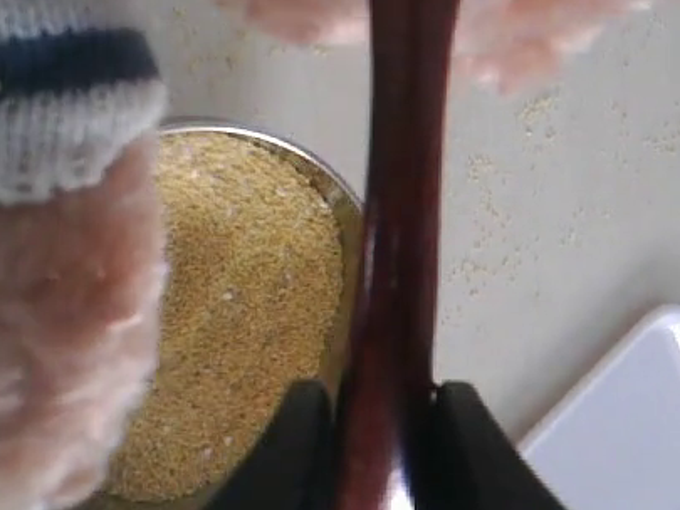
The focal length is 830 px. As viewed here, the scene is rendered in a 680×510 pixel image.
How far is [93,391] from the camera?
0.114 meters

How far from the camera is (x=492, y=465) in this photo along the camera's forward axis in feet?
0.304

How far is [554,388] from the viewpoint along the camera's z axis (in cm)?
44.7

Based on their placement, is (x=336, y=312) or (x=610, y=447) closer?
(x=336, y=312)

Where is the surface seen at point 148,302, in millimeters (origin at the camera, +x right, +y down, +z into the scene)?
(-28, 7, 123)

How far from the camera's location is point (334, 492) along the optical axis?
110mm

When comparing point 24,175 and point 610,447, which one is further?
point 610,447

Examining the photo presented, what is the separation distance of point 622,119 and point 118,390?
35.4cm

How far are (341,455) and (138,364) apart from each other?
0.034m

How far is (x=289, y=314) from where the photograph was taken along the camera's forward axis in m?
0.307

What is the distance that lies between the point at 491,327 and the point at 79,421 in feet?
1.040

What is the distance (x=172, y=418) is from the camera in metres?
0.290

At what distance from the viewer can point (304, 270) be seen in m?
0.299

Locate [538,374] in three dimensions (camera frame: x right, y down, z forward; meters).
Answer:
(0.105, 0.064, 0.438)

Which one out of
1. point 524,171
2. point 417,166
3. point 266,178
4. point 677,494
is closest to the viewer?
point 417,166

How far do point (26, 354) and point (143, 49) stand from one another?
0.154 ft

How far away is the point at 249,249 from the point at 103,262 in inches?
6.89

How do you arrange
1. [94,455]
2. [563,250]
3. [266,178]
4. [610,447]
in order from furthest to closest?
[610,447] → [563,250] → [266,178] → [94,455]

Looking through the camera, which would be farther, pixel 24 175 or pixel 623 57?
pixel 623 57

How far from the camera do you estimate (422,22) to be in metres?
0.092

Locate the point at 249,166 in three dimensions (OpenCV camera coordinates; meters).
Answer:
(-0.030, -0.029, 0.274)

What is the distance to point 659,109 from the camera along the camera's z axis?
42.5 centimetres

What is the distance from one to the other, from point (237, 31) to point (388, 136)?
220 mm
